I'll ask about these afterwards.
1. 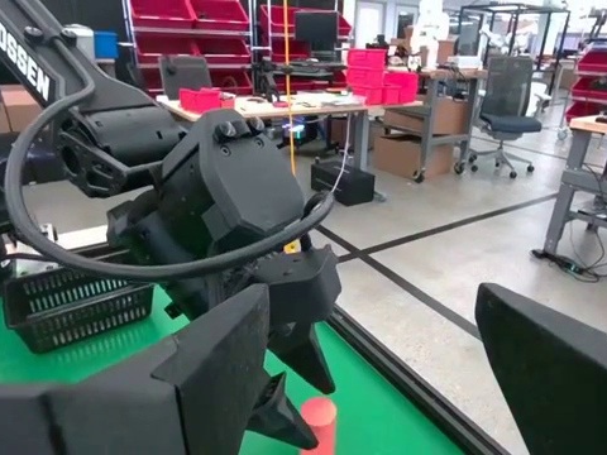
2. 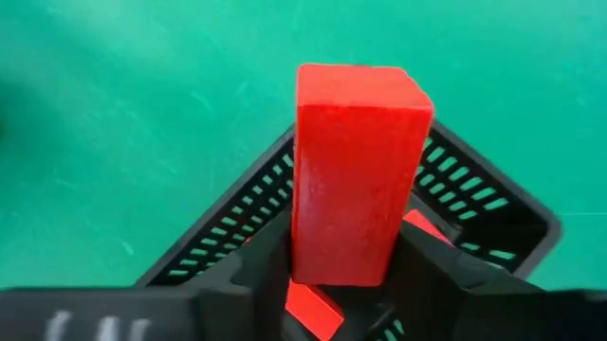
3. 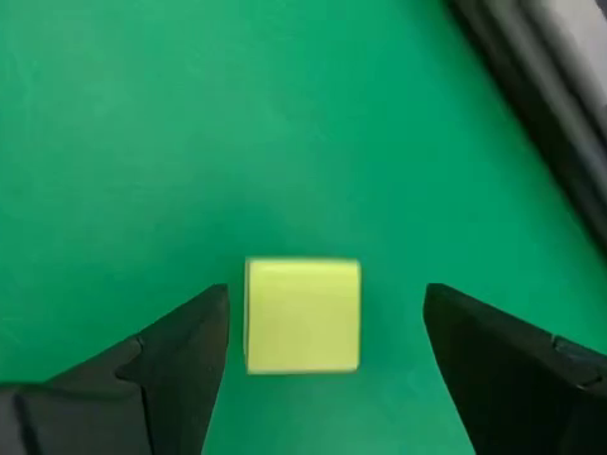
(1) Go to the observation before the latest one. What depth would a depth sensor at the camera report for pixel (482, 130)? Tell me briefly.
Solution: About 0.2 m from the camera.
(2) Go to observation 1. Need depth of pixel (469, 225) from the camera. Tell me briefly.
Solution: I'd estimate 2.9 m.
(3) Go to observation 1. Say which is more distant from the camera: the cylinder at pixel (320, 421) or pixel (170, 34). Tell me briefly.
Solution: My answer is pixel (170, 34).
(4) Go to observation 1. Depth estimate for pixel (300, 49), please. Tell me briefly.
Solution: 4.3 m from the camera.
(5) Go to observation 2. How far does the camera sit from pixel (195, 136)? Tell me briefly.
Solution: Depth: 0.2 m.
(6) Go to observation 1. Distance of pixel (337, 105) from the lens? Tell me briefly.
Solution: Pixel (337, 105) sits about 2.8 m away.
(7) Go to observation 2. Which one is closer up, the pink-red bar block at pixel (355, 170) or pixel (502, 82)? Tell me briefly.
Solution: That's the pink-red bar block at pixel (355, 170).
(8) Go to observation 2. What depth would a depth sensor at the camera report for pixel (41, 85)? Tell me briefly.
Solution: Roughly 0.2 m from the viewpoint.
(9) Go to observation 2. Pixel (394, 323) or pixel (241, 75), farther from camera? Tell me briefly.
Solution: Pixel (241, 75) is farther.
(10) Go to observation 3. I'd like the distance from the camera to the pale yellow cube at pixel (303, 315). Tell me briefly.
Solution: The depth is 0.1 m.
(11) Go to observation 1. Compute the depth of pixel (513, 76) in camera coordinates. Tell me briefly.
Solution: The camera is 3.7 m from pixel (513, 76).
